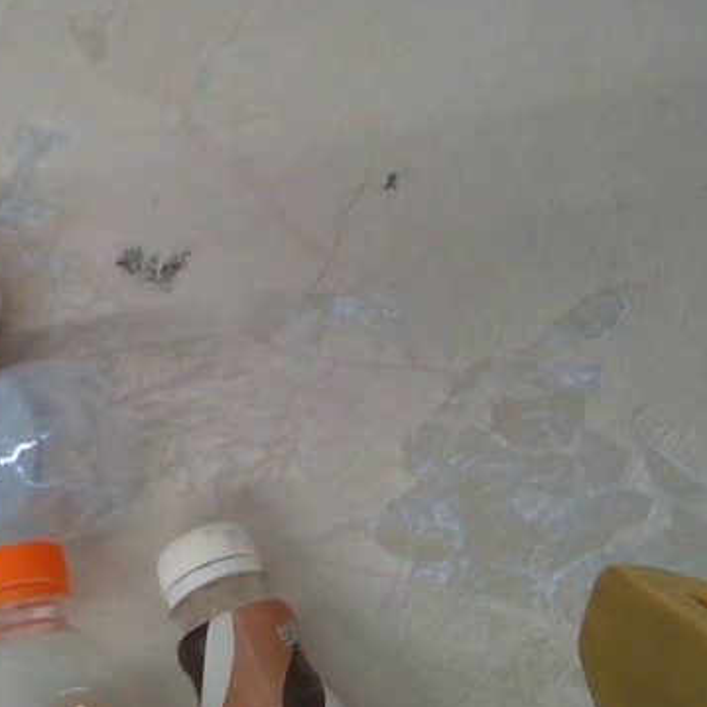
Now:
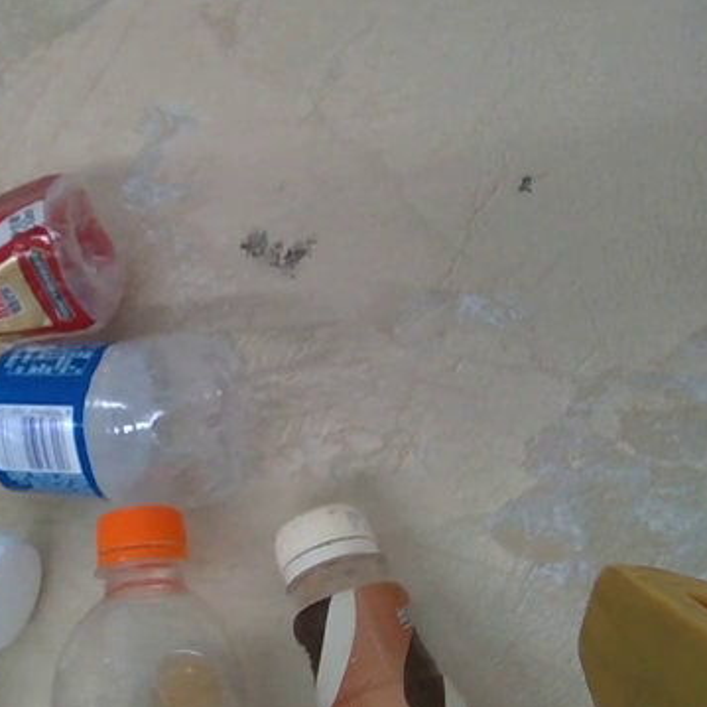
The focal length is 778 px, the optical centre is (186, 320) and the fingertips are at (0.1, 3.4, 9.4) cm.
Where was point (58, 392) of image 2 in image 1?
out of view
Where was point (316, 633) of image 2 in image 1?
[197, 659]
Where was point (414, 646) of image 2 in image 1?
[296, 664]
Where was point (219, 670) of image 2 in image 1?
[108, 706]
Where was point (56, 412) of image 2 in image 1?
out of view
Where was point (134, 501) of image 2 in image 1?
[12, 538]
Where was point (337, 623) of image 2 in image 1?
[216, 648]
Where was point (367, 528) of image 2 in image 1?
[247, 545]
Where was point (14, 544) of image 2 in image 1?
out of view
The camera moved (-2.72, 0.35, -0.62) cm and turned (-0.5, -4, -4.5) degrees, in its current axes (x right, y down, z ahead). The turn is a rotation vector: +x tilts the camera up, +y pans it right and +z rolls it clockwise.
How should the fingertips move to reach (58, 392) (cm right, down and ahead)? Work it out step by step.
In image 1: out of view, so can't triangulate
Estimated depth ≈ 26.2 cm
Right of the camera = (x − centre x) × depth ÷ focal length = (58 − 186) × 26.2 ÷ 778 = -4.3 cm
Down from the camera = (y − centre y) × depth ÷ focal length = (392 − 320) × 26.2 ÷ 778 = 2.4 cm
Offset = (right, down, depth) − fingertips = (-4.3, 2.4, 26.2) − (0.1, 3.4, 9.4) = (-4.4, -1.0, 16.8) cm
If I closed now, would that point be between the fingertips? no
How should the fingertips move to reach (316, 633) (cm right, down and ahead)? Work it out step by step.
In image 1: (197, 659)
Lens distortion: small
With the camera's turn undone = (197, 659) rotated by (0.5, 4, 4.5) degrees = (225, 654)
Disparity in x = 225 − 316 = -91 px
Pixels from centre = 225 − 186 = 39 px
Depth = (focal length × move right − pixels from centre × move ahead) ÷ disparity = (778 × (-2.72) − 39 × (-0.62)) ÷ (-91) = (-2116.16 − (-24.18)) ÷ (-91) = -2091.98 ÷ (-91) = 23.0 cm
Right of the camera = (x − centre x) × depth ÷ focal length = (316 − 186) × 23.0 ÷ 778 = 3.8 cm
Down from the camera = (y − centre y) × depth ÷ focal length = (633 − 320) × 23.0 ÷ 778 = 9.3 cm
Offset = (right, down, depth) − fingertips = (3.8, 9.3, 23.0) − (0.1, 3.4, 9.4) = (3.7, 5.9, 13.6) cm
If I closed now, would that point be between the fingertips? no
